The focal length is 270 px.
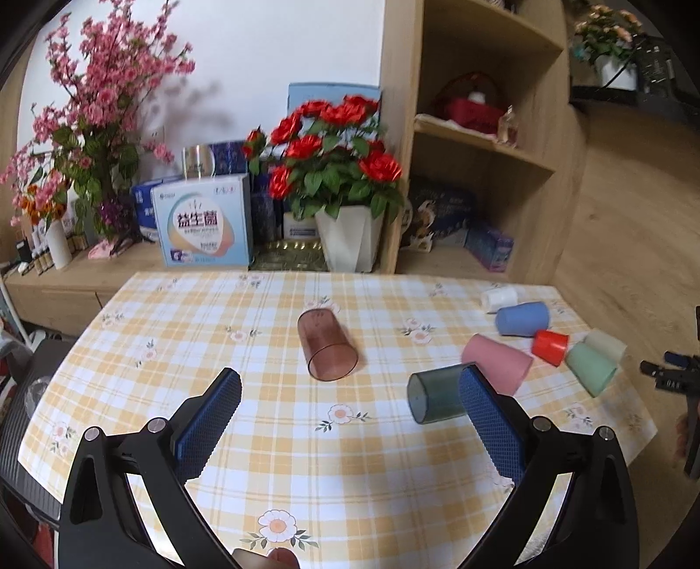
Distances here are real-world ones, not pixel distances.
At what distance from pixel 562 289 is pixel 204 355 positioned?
0.911 metres

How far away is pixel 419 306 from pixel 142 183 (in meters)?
1.035

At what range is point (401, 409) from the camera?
32.9cm

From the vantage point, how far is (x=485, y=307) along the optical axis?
0.529 m

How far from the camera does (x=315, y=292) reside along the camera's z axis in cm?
55.1

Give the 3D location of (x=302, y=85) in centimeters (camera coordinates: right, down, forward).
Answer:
(-13.3, -59.3, 60.5)

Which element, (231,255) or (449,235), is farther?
(449,235)

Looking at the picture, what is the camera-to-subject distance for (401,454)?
10.63 inches

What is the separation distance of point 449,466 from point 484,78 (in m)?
1.001

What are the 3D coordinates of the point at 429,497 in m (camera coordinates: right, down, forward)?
(0.089, 0.226, 0.221)

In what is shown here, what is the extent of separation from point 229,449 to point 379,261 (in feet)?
1.817

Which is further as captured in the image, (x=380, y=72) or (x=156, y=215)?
(x=380, y=72)

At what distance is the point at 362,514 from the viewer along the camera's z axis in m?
0.206

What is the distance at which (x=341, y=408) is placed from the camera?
32.6 cm

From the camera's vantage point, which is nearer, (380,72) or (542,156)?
(542,156)

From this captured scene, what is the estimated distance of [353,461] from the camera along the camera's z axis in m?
0.262

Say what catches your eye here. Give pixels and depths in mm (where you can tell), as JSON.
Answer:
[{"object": "pink cup", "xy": [499, 361], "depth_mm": 332}, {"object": "dark teal cup", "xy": [431, 401], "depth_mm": 278}, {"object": "blue-white box", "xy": [204, 228], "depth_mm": 617}, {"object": "yellow checked tablecloth", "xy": [271, 442], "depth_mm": 273}, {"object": "clear brown cup", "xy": [326, 344]}]

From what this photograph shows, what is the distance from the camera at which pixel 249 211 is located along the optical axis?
656 mm
